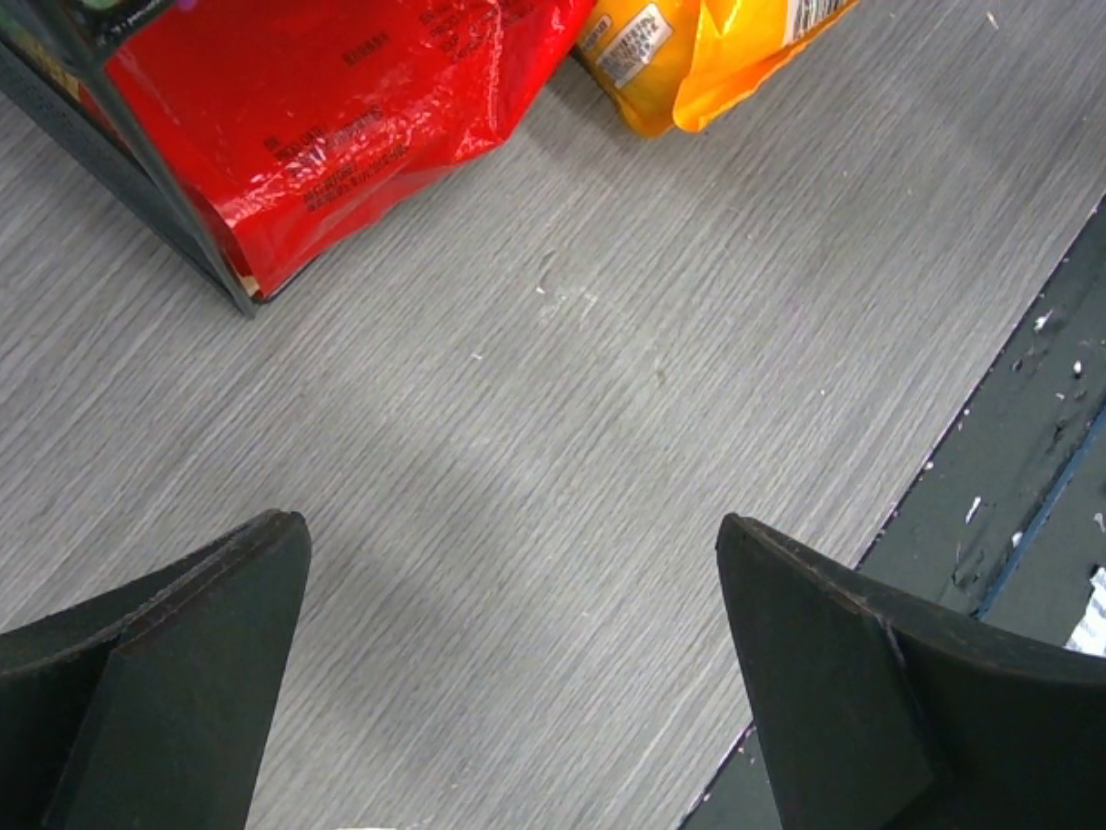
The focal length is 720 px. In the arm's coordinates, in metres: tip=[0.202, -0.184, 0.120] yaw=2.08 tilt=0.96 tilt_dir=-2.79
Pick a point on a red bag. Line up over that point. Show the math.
Red bag: at (301, 117)
Going straight down, the gripper lands at: (447, 512)
Error right in the image ≈ -0.047 m
Error up in the image ≈ 0.101 m
Image right, in the arm's axes = (cos(yaw), sin(yaw)) = (cos(2.08), sin(2.08)) = (-0.487, 0.873)
Image up, in the arm's axes = (-sin(yaw), cos(yaw)) = (-0.873, -0.487)
Move = error right * image right + error up * image up = -0.047 * (-0.487, 0.873) + 0.101 * (-0.873, -0.487) = (-0.065, -0.090) m
Target = tip + move = (0.202, -0.184) + (-0.065, -0.090) = (0.137, -0.274) m
Distance to move = sqrt((-0.065)^2 + (-0.090)^2) = 0.111 m
Lined up before moving (within 0.02 m)? 0.111 >= 0.02, so no
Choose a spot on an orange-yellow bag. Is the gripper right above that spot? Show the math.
Orange-yellow bag: at (677, 62)
Going straight down, the gripper lands at: (447, 512)
Error right in the image ≈ 0.068 m
Error up in the image ≈ 0.148 m
Image right, in the arm's axes = (cos(yaw), sin(yaw)) = (cos(2.08), sin(2.08)) = (-0.487, 0.873)
Image up, in the arm's axes = (-sin(yaw), cos(yaw)) = (-0.873, -0.487)
Move = error right * image right + error up * image up = 0.068 * (-0.487, 0.873) + 0.148 * (-0.873, -0.487) = (-0.162, -0.013) m
Target = tip + move = (0.202, -0.184) + (-0.162, -0.013) = (0.040, -0.197) m
Distance to move = sqrt((-0.162)^2 + (-0.013)^2) = 0.163 m
Lined up (within 0.02 m)? 0.163 >= 0.02, so no
